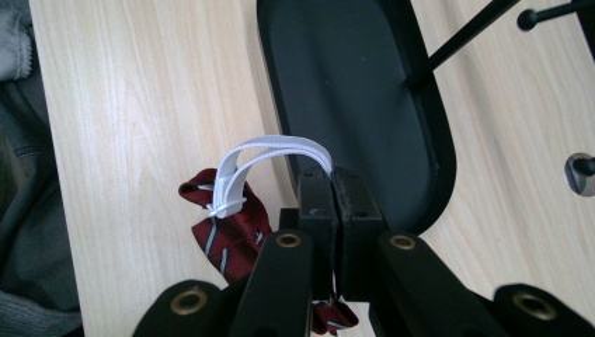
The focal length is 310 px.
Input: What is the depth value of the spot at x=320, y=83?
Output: Approx. 30.4 centimeters
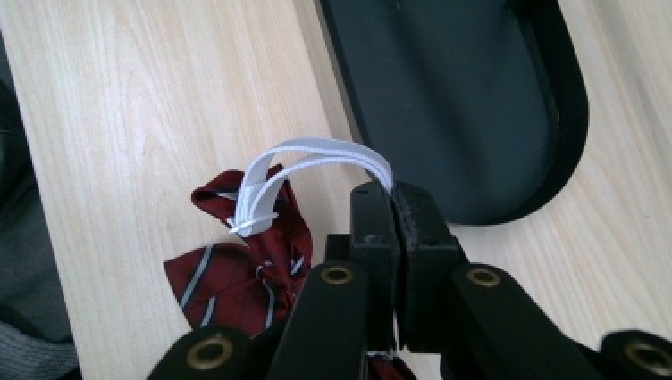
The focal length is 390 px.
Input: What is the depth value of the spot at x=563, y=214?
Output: Approx. 27.0 centimeters
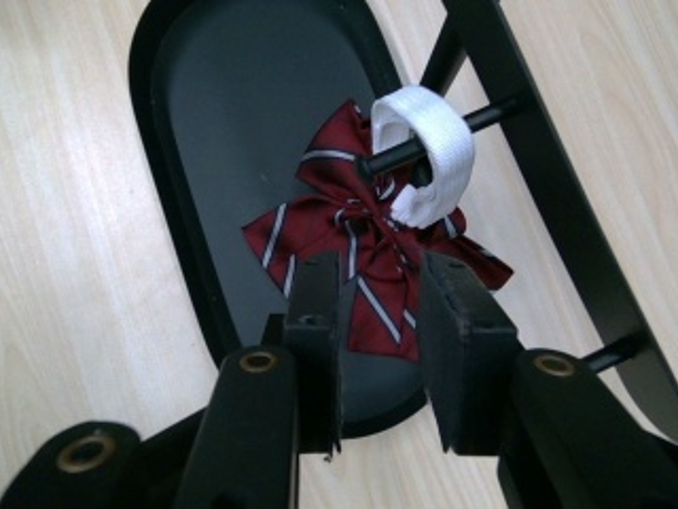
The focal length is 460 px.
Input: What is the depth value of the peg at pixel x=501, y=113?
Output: Approx. 11.2 centimeters
